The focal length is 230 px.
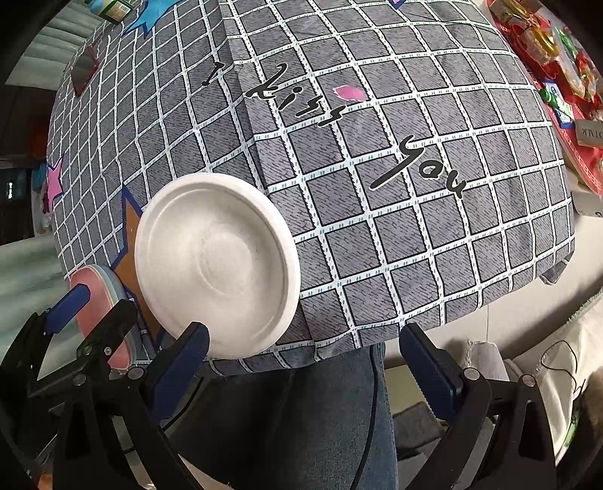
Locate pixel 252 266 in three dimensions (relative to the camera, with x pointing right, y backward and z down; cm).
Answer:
(-4.5, -21.0, 1.0)

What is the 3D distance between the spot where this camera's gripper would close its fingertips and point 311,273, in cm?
9.6

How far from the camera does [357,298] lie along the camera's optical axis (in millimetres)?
220

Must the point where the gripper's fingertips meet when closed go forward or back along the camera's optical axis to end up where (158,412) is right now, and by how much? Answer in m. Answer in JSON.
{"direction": "back", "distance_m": 0.075}

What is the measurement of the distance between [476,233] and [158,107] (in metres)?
0.41

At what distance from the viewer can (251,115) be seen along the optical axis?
0.20 meters

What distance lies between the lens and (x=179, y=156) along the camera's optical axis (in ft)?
0.74

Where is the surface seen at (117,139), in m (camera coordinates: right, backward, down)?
(-0.284, -0.240, -0.179)

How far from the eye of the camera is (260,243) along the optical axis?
199 millimetres

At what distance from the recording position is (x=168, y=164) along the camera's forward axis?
0.23 metres

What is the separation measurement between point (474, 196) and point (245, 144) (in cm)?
23.9

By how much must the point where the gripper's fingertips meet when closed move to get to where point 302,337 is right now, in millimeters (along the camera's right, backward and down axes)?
(-1, -107, 50)

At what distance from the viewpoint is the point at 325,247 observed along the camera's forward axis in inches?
8.62

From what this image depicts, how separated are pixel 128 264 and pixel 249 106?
25.8cm

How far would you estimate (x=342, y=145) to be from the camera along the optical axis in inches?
7.94

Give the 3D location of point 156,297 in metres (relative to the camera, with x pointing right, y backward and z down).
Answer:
(-0.140, -0.191, 0.041)

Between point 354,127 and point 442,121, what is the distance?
0.10 metres

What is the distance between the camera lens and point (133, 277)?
0.26m

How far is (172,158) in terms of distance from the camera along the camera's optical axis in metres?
0.23

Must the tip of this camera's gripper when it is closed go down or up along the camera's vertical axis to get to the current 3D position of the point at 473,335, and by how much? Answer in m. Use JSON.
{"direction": "down", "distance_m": 0.299}

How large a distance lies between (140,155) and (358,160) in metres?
0.28

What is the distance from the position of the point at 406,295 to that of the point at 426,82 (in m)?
0.23
